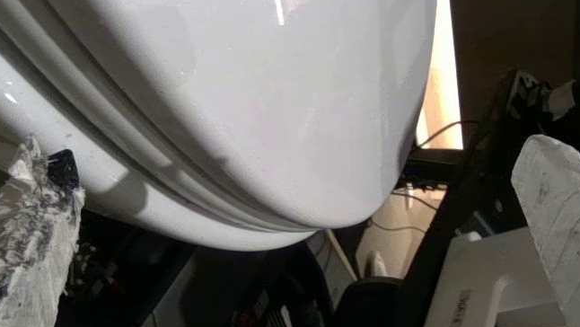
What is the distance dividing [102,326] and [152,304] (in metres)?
0.04

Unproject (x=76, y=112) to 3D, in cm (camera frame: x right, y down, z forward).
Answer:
(-6.0, -1.4, 16.1)

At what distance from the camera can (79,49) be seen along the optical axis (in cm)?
14.2

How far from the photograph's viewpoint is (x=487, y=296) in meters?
0.43

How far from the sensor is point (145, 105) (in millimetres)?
159

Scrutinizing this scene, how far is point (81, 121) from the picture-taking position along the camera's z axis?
16.2 cm

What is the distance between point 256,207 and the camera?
21.7 centimetres

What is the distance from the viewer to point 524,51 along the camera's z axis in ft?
4.45

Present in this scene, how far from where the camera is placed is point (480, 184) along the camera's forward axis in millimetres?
558

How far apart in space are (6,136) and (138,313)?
1.015 ft

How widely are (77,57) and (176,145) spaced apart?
43 millimetres

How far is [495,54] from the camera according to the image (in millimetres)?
1389

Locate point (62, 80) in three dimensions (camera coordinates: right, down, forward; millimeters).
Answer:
(-59, -21, 148)

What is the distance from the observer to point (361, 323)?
529 mm

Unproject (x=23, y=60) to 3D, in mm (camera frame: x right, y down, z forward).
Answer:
(-68, -26, 146)

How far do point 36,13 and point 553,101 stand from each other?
2.026 ft
